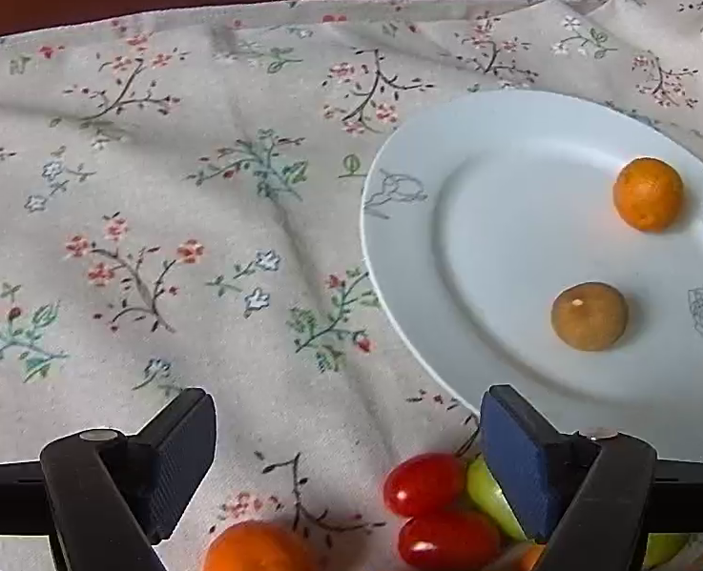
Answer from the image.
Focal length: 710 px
The depth of the tangerine at x=259, y=560 is 18.1 centimetres.
In this photo, of the point at x=12, y=303 and the point at x=690, y=200, the one closer to the camera is the point at x=12, y=303.
Judging by eye, the point at x=120, y=233 is 27.2 centimetres from the camera.
Comparing the point at x=179, y=315 with the point at x=654, y=494, the object at greater depth is the point at x=179, y=315.
Looking through the camera, the point at x=57, y=240 is about 26.4 centimetres away.
The real-world distance between the point at x=690, y=200 and the tangerine at x=259, y=560 is approximately 26.5 centimetres.
